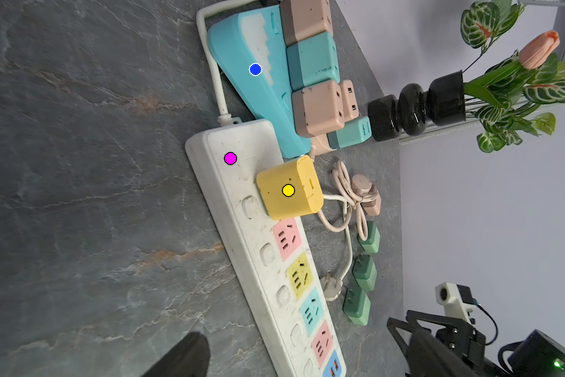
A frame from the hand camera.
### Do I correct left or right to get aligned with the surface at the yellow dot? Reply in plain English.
My answer: left.

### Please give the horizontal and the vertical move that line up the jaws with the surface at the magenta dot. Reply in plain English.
The offset is 5.6 cm left and 3.9 cm up.

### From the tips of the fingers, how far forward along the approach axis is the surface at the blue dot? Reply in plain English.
About 15.7 cm.

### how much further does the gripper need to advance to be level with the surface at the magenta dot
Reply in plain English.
11.5 cm more.

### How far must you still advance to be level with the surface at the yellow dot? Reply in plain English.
Something like 10.9 cm.

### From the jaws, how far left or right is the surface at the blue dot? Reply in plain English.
My estimate is 3.9 cm left.

